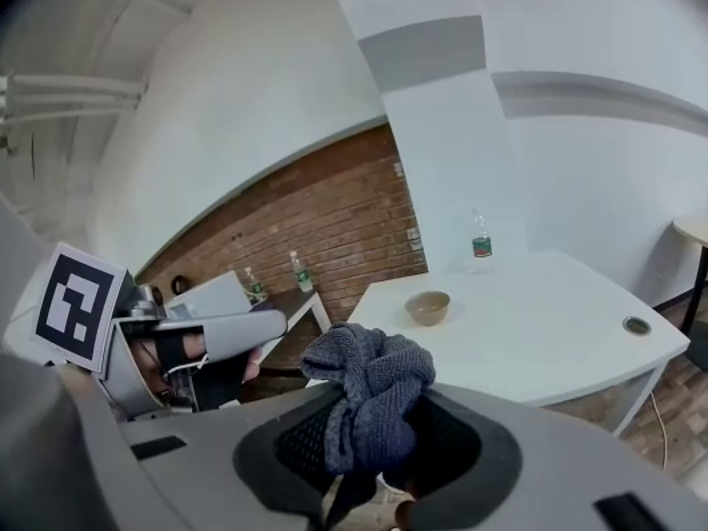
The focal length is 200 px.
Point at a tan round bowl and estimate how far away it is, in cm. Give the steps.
Pixel: (430, 306)
Edge pixels: (406, 308), (447, 308)
Size in pixels = 447 - 406 = 41 px
Actual size ≈ 10.3 cm
Depth = focal length × actual size / size in pixels = 200 × 10.3 / 41 = 50.2 cm
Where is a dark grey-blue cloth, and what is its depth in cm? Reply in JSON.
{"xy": [384, 372], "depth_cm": 8.7}
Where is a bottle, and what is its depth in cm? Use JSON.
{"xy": [302, 275], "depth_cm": 100.4}
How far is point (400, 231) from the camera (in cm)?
88.7
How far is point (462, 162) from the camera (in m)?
0.605
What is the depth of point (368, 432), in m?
0.073
